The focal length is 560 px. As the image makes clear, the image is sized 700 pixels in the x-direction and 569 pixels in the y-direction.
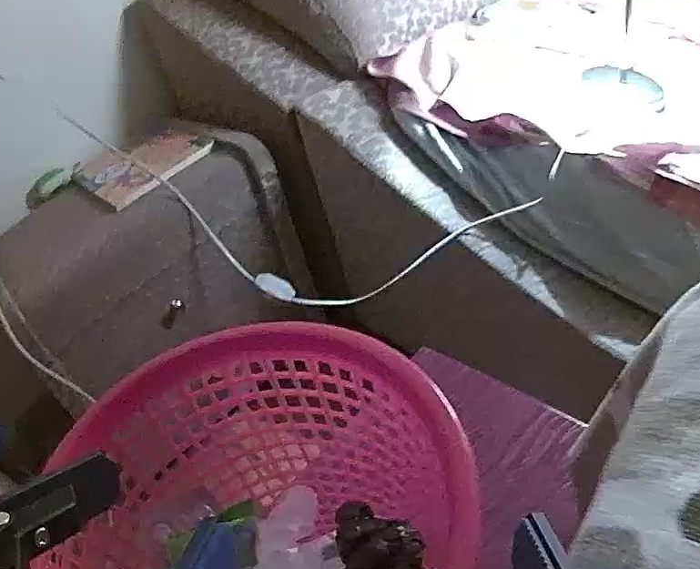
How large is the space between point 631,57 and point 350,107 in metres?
0.41

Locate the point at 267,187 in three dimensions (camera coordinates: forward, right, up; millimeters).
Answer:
(813, -121, 144)

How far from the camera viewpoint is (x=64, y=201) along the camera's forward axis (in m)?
0.85

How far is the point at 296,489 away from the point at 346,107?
0.59 metres

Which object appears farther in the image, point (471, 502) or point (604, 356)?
point (604, 356)

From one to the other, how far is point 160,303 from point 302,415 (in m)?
0.55

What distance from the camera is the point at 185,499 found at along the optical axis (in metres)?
0.28

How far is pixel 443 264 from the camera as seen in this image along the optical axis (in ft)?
2.31

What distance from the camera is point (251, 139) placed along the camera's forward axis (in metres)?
0.80

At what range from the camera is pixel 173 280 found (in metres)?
0.78

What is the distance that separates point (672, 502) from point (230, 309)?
0.79m

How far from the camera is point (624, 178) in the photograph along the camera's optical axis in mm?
539

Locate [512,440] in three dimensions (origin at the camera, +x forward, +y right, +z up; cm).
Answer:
(39.4, 12.2, -11.3)

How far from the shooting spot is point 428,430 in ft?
0.71

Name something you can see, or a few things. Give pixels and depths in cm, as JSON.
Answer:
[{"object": "black bag", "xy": [380, 543], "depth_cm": 26.5}]

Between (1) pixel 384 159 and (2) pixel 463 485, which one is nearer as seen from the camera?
(2) pixel 463 485

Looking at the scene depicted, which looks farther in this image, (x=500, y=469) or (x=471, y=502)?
(x=500, y=469)

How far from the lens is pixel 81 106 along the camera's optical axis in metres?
0.92
